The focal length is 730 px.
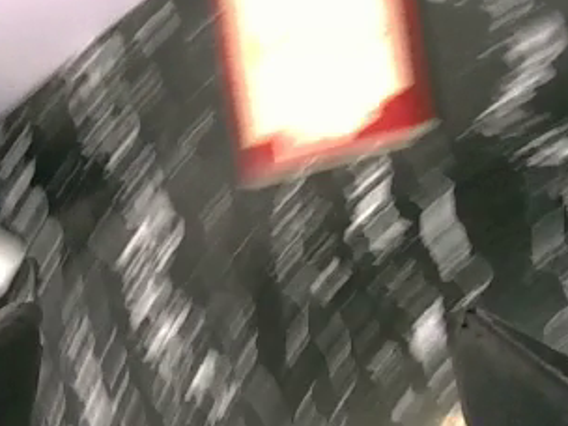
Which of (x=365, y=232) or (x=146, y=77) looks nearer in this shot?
(x=365, y=232)

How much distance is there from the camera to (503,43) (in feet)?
1.551

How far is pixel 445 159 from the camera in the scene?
0.490m

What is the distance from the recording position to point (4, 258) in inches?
25.95

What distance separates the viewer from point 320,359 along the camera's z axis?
532 millimetres

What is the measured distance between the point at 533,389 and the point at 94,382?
1.955ft

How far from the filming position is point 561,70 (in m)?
0.454

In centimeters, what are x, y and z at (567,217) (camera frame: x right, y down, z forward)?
(17.1, 0.3, 44.8)

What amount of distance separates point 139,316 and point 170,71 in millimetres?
211

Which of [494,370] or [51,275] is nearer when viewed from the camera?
[494,370]

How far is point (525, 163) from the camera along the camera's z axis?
463 millimetres

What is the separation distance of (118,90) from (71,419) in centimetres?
30.4

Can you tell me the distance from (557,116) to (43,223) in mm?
470

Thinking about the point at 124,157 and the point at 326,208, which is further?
the point at 124,157

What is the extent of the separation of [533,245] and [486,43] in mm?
133

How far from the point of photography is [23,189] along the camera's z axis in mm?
711

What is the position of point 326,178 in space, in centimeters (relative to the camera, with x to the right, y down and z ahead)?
(3.0, -2.5, 53.6)

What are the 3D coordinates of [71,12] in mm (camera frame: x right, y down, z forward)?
(-182, -172, 623)

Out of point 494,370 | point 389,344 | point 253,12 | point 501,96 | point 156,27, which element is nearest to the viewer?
point 494,370

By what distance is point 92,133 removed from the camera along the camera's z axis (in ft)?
2.180

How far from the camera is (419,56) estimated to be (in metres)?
0.491

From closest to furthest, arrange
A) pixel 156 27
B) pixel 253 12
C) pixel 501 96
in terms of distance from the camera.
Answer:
pixel 501 96, pixel 253 12, pixel 156 27

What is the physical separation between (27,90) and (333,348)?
0.401 meters
